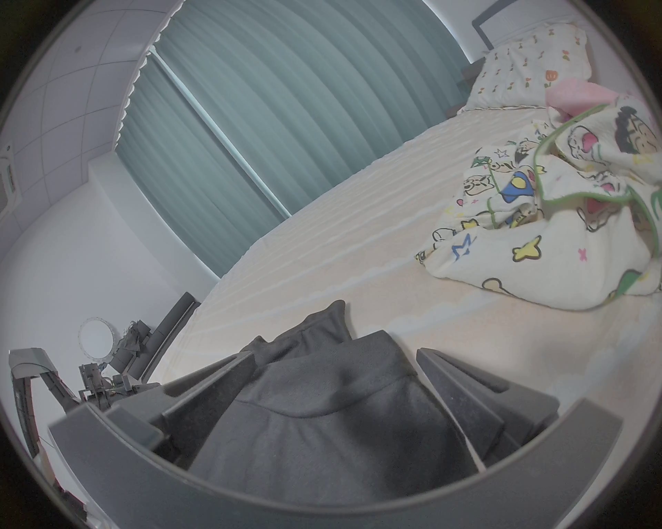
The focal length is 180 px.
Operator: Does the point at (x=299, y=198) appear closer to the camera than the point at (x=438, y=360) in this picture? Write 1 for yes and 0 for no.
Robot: 0
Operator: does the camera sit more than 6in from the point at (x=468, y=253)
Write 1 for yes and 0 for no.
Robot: 0
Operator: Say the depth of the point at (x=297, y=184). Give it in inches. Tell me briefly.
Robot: Looks like 52.2in.
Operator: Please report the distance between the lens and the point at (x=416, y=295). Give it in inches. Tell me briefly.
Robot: The camera is 5.5in from the point at (x=416, y=295).
